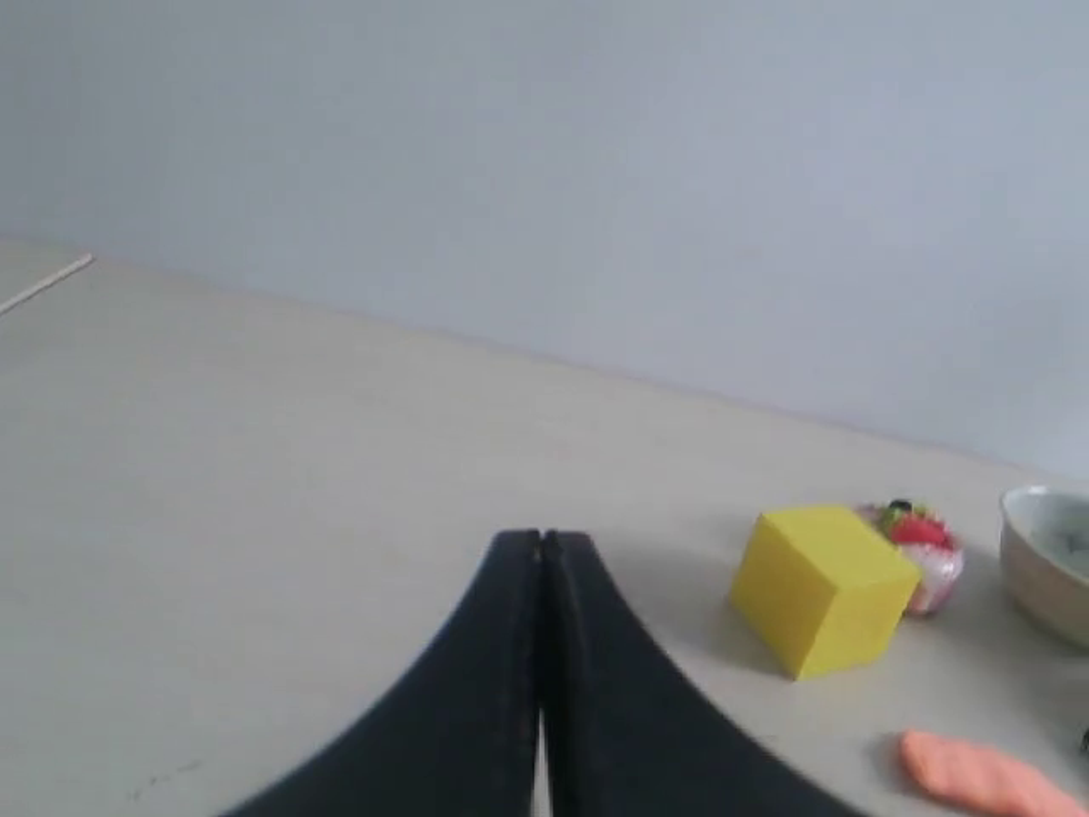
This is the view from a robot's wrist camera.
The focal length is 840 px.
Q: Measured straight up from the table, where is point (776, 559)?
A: It's 4.6 centimetres up.
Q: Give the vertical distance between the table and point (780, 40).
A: Its height is 27.5 centimetres.
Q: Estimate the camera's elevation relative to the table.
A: The camera is at 28.8 centimetres.
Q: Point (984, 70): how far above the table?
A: It's 28.8 centimetres up.
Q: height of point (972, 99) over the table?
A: It's 26.8 centimetres up.
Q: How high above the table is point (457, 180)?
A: Its height is 12.9 centimetres.
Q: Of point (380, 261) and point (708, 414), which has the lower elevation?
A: It's point (708, 414).
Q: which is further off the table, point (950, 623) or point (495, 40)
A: Point (495, 40) is higher.
